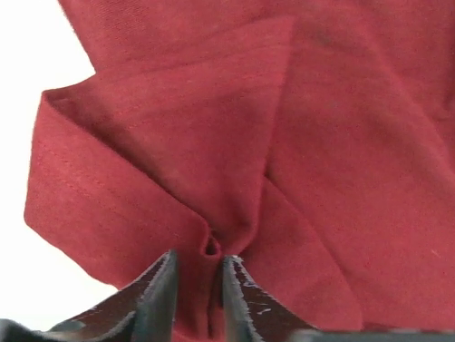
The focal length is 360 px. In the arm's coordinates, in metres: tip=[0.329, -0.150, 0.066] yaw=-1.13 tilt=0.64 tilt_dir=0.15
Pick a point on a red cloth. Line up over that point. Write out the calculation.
Red cloth: pixel (318, 140)
Where the gripper would land: (191, 243)
Gap right in the image: about 0.076 m
Gap up in the image: about 0.048 m
Image right, in the arm's axes = (cos(yaw), sin(yaw)) = (cos(-1.13), sin(-1.13)) = (0.427, -0.904)
Image up, in the arm's axes = (-sin(yaw), cos(yaw)) = (0.904, 0.427)
Move = gap right * image right + gap up * image up = 0.076 * (0.427, -0.904) + 0.048 * (0.904, 0.427) = (0.076, -0.048) m
New position = tip + move = (0.329, -0.150) + (0.076, -0.048) = (0.405, -0.198) m
Distance to move = sqrt(0.076^2 + (-0.048)^2) = 0.090 m
Lined up before the move (within 0.02 m)? 0.090 >= 0.02, so no
